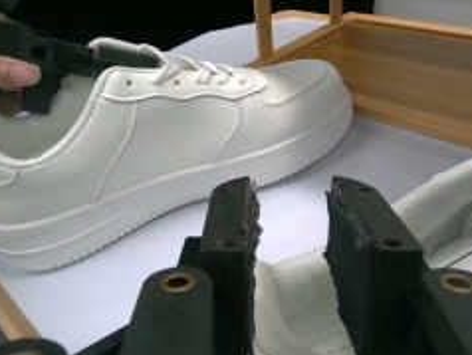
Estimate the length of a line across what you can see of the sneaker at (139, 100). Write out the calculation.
Physical size ≈ 12.1 cm
Edge pixels: (116, 41), (181, 205)
Apparent size = √((181 − 116)² + (205 − 41)²) = 176 px
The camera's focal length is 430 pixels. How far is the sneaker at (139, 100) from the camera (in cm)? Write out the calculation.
Depth = focal length × physical size / apparent size = 430 × 12.1 / 176 = 29.6 cm
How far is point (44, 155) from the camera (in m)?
0.248
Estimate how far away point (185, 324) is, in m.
0.062
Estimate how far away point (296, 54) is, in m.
0.501
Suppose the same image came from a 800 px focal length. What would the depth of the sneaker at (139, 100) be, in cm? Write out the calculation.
Depth = focal length × physical size / apparent size = 800 × 12.1 / 176 = 55.0 cm
